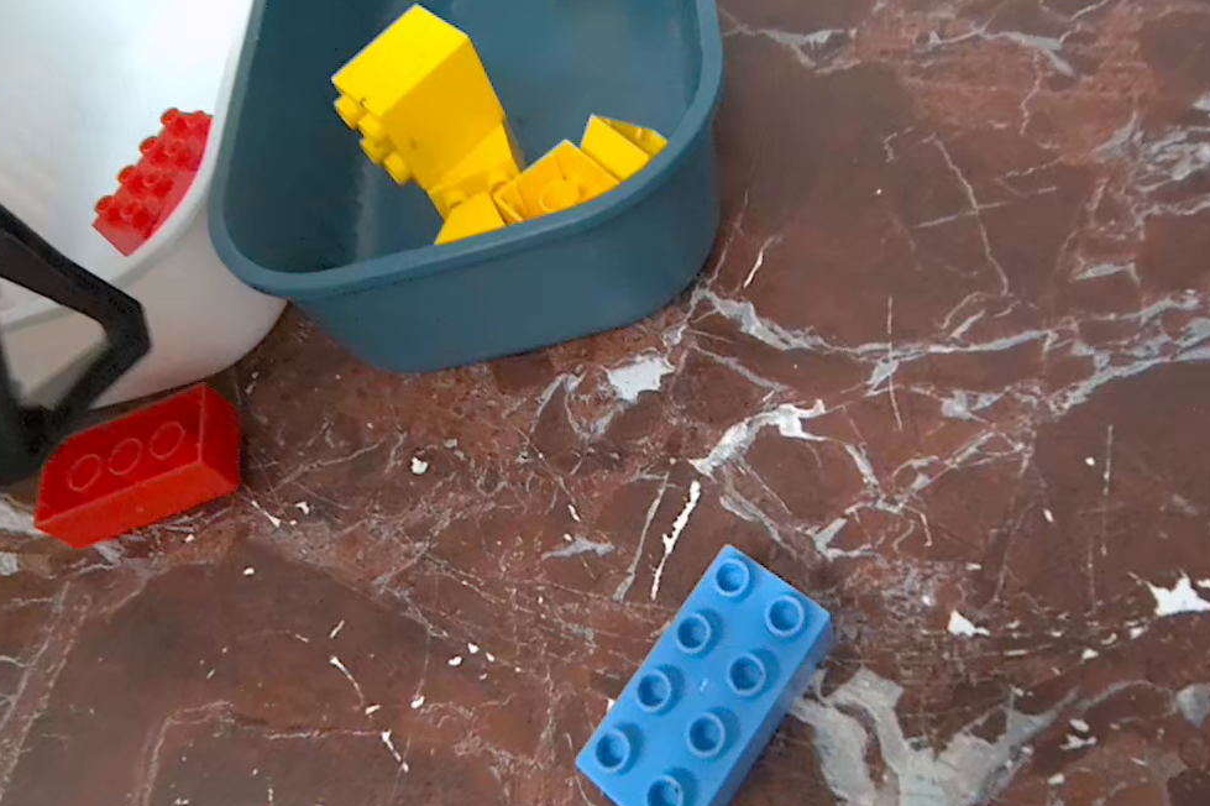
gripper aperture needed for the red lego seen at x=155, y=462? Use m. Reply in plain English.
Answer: It measures about 0.04 meters.
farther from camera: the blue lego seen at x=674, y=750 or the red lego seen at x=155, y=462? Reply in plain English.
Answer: That would be the red lego.
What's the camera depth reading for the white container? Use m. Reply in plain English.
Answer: About 0.42 meters from the camera.
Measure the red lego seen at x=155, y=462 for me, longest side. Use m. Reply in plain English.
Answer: Around 0.07 meters, longest side.
